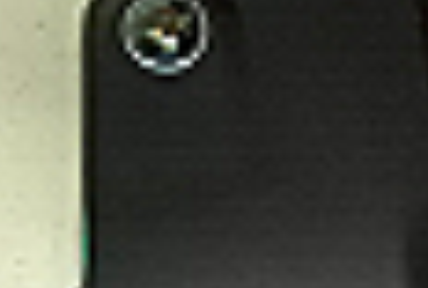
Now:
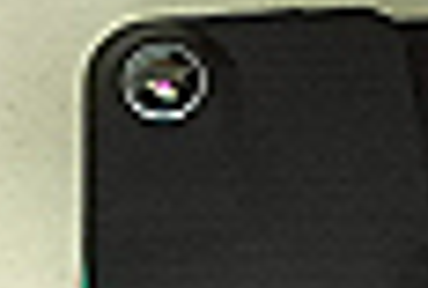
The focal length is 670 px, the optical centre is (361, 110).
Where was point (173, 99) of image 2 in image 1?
[174, 49]
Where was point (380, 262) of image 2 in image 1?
[387, 219]
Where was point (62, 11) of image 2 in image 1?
out of view
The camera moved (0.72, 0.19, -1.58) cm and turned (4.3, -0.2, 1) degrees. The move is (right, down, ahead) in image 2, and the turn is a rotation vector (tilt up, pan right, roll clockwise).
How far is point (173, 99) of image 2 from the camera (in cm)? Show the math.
Same point in image 1: (174, 49)
Lens distortion: small
With the camera's turn undone = (174, 49) rotated by (-4.3, 0.2, -1) degrees = (177, 103)
Shift in x = 177 - 173 = 4 px, too small to triangulate
Depth by eye ≈ 44.2 cm
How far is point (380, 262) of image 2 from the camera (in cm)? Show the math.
Same point in image 1: (387, 219)
Lens distortion: small
With the camera's turn undone = (387, 219) rotated by (-4.3, 0.2, -1) degrees = (392, 271)
Shift in x = 392 - 380 = 12 px
Pixels from centre = 392 - 361 = 31 px
Depth = (focal length * move right - pixels from centre * move ahead) / shift = (670 * 0.72 - 31 * (-1.58)) / 12 = (482.4 - (-48.98)) / 12 = 531.38 / 12 = 44.3 cm
